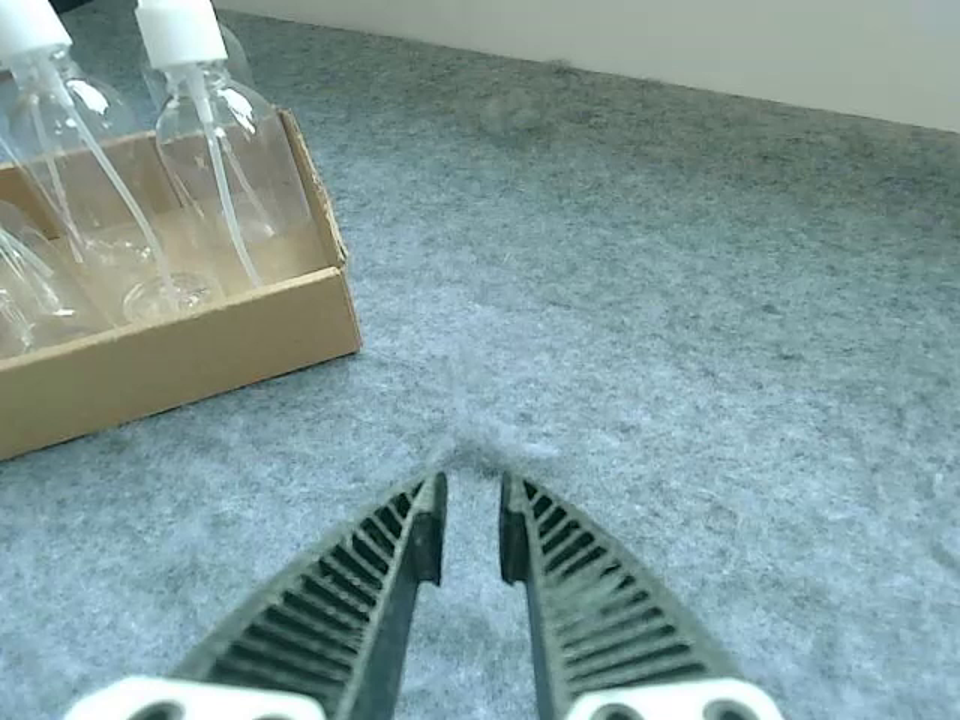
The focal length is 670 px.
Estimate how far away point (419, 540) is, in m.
0.120
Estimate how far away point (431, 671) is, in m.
0.182
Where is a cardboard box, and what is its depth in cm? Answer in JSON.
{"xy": [125, 374], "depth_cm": 23.2}
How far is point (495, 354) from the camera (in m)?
0.263
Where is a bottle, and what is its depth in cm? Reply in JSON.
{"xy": [221, 138], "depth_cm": 21.8}
